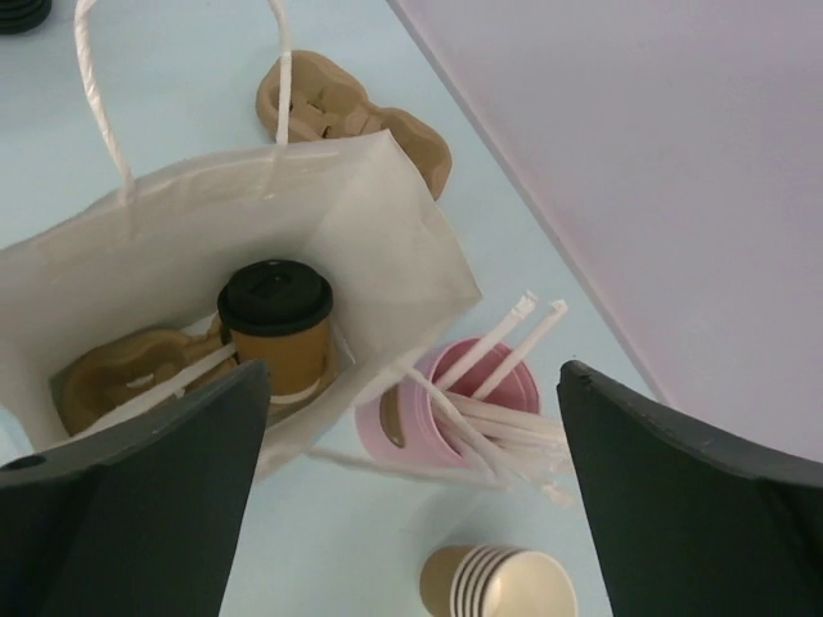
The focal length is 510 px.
How far is the pink cup at (427,418) from where the picture was taken in meters? Return JSON. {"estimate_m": 0.38}
Is the TCP nearer the takeout coffee cup at (277,354) or the pulp carrier? Return JSON. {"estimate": "takeout coffee cup"}
If the end effector travels 0.1 m straight along where it's pointed, does it stop short of the white straw? Return JSON. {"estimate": true}
Lateral offset direction of the white straw relative to the TCP: left or right? Return JSON. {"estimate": "left"}
How far do the fingertips need to slide left or right to match up with the pink cup at (427,418) in meters? Return JSON. Positive means right. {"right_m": 0.01}
